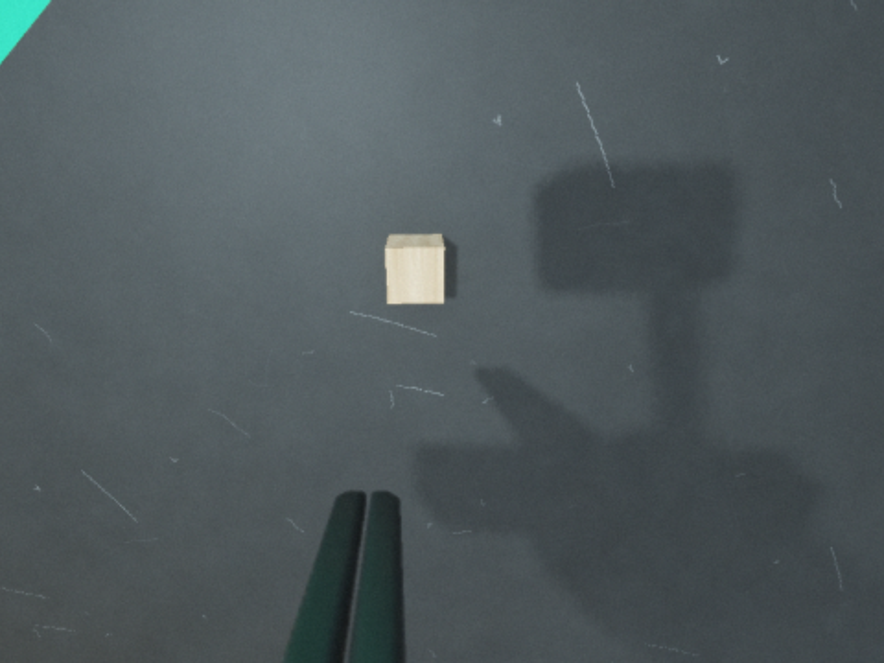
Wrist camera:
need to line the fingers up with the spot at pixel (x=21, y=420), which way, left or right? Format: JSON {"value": "left"}
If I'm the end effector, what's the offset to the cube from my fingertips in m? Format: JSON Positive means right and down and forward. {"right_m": 0.008, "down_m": -0.015, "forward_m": 0.117}
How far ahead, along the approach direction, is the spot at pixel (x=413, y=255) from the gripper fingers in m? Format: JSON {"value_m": 0.117}
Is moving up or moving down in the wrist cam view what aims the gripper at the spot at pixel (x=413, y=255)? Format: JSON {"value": "up"}
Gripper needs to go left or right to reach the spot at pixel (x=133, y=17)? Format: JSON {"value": "left"}
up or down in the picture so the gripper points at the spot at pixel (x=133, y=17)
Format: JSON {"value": "up"}
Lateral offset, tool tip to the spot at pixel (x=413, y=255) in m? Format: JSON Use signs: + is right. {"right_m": 0.007}
